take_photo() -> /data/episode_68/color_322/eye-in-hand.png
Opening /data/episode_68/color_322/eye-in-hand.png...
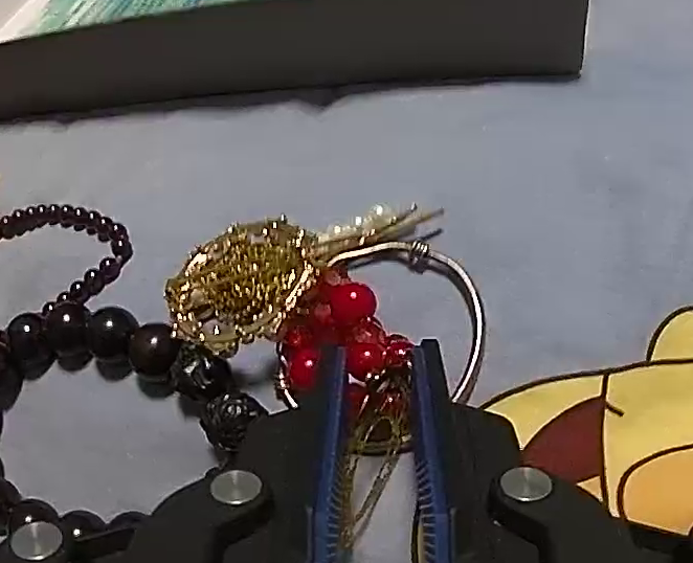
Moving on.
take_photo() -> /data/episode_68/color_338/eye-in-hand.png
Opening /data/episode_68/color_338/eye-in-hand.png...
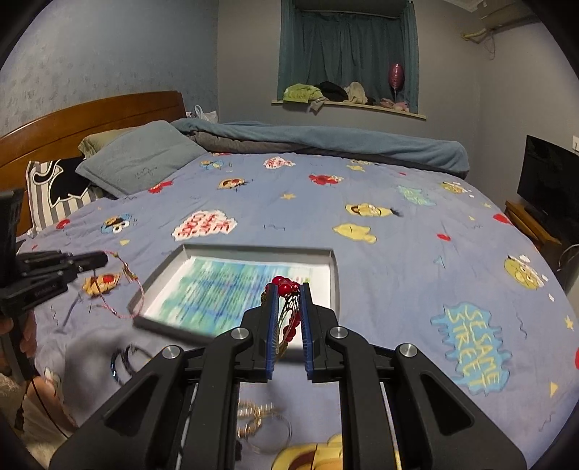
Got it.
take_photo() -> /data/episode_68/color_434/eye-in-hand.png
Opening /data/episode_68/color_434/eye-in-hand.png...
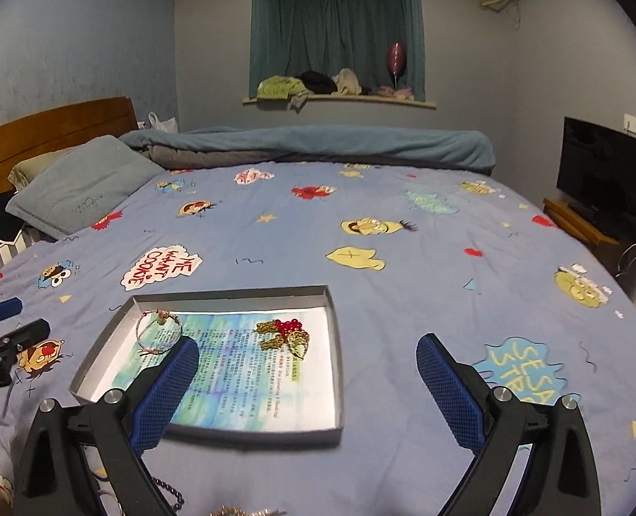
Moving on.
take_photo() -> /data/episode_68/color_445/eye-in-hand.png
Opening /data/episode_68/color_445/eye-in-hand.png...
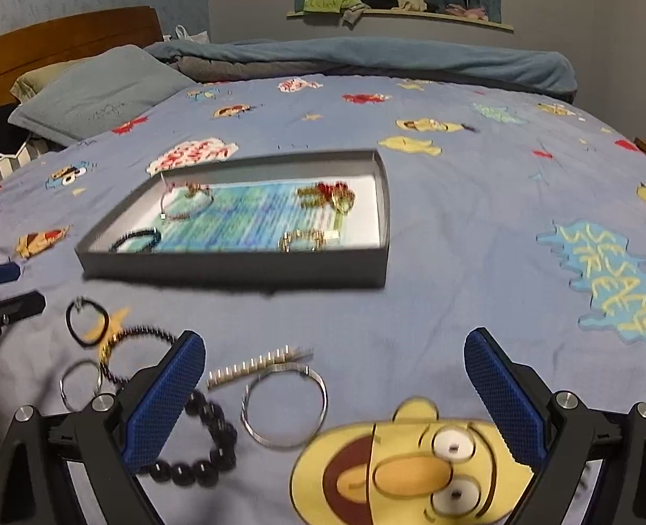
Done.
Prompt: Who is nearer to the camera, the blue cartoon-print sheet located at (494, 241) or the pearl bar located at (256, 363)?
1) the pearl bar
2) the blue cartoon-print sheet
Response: 1)

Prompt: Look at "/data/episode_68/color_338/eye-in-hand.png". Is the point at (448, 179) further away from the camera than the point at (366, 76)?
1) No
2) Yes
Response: 1)

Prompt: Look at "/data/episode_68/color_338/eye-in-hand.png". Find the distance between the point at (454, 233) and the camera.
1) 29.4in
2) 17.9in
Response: 2)

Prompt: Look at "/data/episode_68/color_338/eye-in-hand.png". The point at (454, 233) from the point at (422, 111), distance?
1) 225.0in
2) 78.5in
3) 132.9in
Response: 2)

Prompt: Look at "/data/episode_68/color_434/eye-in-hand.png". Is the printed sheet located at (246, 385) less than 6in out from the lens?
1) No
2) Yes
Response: 1)

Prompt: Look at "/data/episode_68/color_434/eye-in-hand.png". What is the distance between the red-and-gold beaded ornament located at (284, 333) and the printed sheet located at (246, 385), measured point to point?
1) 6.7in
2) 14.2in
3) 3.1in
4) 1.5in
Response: 3)

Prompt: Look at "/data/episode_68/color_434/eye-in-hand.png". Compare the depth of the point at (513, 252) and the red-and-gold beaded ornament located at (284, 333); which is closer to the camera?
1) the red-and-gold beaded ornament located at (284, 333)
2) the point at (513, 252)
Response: 1)

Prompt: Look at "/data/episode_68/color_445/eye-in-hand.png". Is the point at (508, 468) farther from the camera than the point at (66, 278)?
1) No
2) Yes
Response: 1)

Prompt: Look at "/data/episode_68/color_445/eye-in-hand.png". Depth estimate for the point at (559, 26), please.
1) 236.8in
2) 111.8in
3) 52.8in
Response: 3)

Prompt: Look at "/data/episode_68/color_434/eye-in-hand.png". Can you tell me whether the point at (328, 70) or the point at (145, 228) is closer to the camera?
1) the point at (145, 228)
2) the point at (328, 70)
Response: 1)

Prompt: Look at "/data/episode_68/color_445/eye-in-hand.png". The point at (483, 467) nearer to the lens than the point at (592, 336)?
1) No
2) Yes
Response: 2)

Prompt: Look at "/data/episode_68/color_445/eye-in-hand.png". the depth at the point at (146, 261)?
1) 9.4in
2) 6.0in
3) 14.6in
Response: 1)

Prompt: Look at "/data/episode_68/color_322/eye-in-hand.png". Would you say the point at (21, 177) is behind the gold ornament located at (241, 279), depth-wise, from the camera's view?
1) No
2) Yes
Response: 2)

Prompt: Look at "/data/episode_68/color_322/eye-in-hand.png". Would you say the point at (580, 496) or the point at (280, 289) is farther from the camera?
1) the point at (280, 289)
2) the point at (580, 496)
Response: 1)

